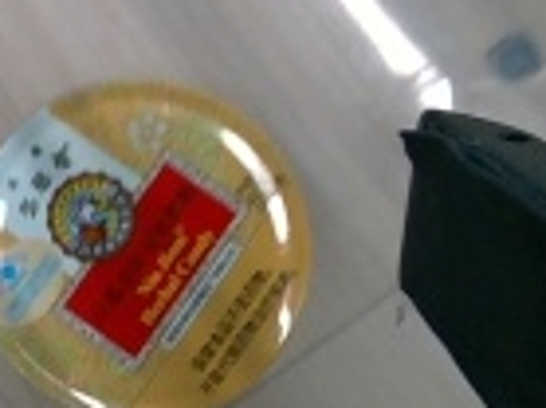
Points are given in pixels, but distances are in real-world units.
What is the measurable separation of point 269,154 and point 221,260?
2.4 cm

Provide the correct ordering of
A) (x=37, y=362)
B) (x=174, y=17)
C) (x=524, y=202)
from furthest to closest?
(x=174, y=17) → (x=37, y=362) → (x=524, y=202)

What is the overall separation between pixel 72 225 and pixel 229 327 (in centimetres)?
3.7

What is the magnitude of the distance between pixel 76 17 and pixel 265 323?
8.2 centimetres

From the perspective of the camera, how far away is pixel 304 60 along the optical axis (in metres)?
0.21

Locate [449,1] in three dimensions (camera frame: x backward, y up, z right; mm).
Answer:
(-217, 49, 41)

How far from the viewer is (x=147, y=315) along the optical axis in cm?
17.3

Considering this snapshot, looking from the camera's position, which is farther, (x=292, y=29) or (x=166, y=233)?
(x=292, y=29)

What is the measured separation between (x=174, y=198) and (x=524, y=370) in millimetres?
96

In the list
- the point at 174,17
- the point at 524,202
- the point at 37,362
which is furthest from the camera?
the point at 174,17

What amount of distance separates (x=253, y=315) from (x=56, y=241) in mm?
42

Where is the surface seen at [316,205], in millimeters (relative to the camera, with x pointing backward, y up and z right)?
(-208, 0, 9)

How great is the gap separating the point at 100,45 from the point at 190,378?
0.258 feet

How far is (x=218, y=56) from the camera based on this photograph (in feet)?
0.67

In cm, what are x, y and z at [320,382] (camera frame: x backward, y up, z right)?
(-20.8, -4.0, 0.9)

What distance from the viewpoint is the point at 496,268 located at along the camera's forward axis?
0.303ft

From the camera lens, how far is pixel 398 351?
0.698 ft

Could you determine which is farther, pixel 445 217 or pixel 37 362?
pixel 37 362

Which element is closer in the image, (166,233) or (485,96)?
(166,233)

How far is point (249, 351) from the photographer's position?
17.8 cm

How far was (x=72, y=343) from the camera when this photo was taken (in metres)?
0.17

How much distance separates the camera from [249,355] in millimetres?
178

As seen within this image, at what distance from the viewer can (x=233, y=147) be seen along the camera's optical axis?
7.00 inches
